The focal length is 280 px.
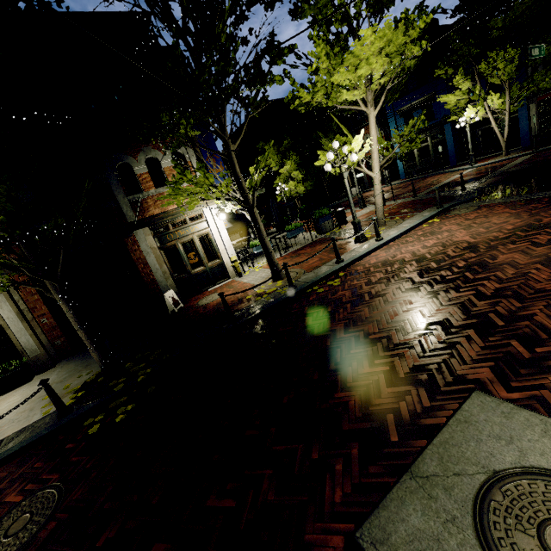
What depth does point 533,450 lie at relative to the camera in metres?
2.41

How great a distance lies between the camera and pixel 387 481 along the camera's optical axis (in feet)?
8.47

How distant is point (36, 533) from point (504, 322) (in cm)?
675

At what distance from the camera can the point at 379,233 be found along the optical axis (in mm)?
9711

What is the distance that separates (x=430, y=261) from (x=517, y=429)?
16.5 ft

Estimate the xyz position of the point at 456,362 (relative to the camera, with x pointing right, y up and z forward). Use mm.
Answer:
(2388, -1152, 3631)

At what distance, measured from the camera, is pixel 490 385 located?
316 centimetres

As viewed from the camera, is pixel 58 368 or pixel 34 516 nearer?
pixel 34 516

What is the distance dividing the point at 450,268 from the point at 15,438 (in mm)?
9708

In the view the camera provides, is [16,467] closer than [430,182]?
Yes

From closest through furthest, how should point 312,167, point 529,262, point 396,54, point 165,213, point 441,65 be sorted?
point 529,262
point 396,54
point 165,213
point 441,65
point 312,167

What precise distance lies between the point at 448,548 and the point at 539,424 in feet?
4.81

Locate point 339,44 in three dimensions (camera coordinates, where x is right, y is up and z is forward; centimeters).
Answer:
(183, 660, 786)

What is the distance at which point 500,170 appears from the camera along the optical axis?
50.0 ft

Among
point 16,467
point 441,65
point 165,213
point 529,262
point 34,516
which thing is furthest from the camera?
point 441,65

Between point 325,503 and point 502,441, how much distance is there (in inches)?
68.6

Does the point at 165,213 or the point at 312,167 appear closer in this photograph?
the point at 165,213

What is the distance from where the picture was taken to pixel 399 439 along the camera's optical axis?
115 inches

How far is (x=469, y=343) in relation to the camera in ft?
12.7

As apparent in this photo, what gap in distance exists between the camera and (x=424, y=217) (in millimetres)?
10688

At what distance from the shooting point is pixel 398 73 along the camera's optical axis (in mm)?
8680

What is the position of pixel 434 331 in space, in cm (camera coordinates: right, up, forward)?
(252, -89, 437)

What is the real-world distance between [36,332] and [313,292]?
8.76 metres
